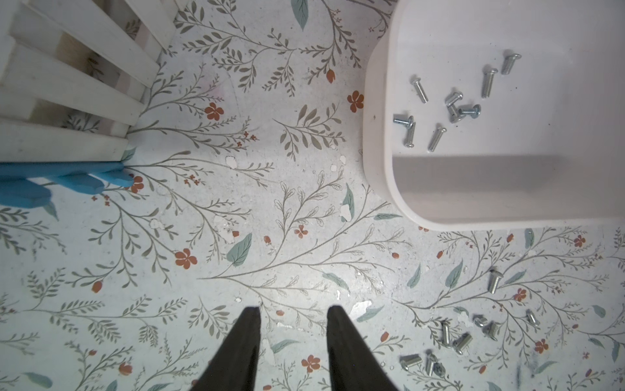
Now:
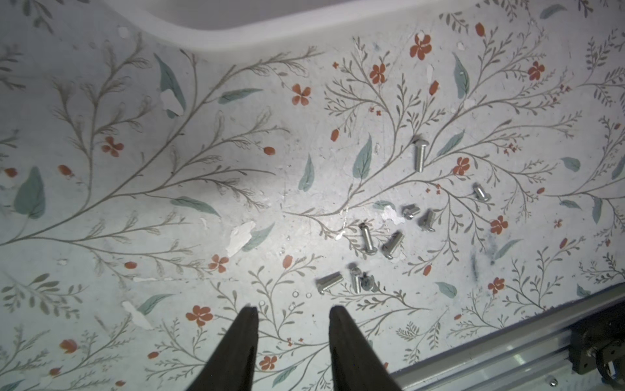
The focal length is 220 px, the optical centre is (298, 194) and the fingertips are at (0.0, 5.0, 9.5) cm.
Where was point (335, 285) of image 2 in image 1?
[415, 365]
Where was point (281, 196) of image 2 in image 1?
[394, 288]
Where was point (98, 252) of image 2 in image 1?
[263, 298]
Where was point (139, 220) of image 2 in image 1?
[298, 282]
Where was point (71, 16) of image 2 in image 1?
[309, 154]
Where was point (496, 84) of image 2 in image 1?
[552, 244]
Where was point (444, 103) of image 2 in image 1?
[515, 249]
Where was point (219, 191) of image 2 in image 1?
[355, 275]
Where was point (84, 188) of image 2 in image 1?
[273, 253]
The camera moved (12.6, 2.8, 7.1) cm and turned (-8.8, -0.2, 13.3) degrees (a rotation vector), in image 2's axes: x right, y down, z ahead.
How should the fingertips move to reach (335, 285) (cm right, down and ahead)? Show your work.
Match in image 1: (415, 365)
Lens distortion: small
Without the rotation = (415, 365) rotated by (8.8, 0.2, -13.3) degrees = (435, 289)
Shift in x = 435 - 335 = 100 px
Pixels from centre = 435 - 298 = 137 px
Depth = (focal length * move right - pixels from centre * move ahead) / shift = (220 * 12.6 - 137 * 7.1) / 100 = (2772 - 972.7) / 100 = 1799.3 / 100 = 18.0 cm
Right of the camera ≈ 3.1 cm
Down from the camera ≈ 7.0 cm
Offset = (right, down, depth) - fingertips = (3.1, 7.0, 18.0) - (0.0, 5.0, 9.5) = (3.1, 2.0, 8.5) cm
If I closed now, would that point be between the fingertips? no
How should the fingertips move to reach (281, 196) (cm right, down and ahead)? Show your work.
Match in image 1: (394, 288)
Lens distortion: small
Without the rotation = (394, 288) rotated by (8.8, 0.2, -13.3) degrees = (405, 228)
Shift in x = 405 - 281 = 124 px
Pixels from centre = 405 - 298 = 107 px
Depth = (focal length * move right - pixels from centre * move ahead) / shift = (220 * 12.6 - 107 * 7.1) / 124 = (2772 - 759.7) / 124 = 2012.3 / 124 = 16.2 cm
Right of the camera = (x - centre x) * depth / focal length = (281 - 298) * 16.2 / 220 = -1.3 cm
Down from the camera = (y - centre y) * depth / focal length = (196 - 194) * 16.2 / 220 = 0.1 cm
Offset = (right, down, depth) - fingertips = (-1.3, 0.1, 16.2) - (0.0, 5.0, 9.5) = (-1.3, -4.9, 6.7) cm
If I closed now, would that point be between the fingertips? no
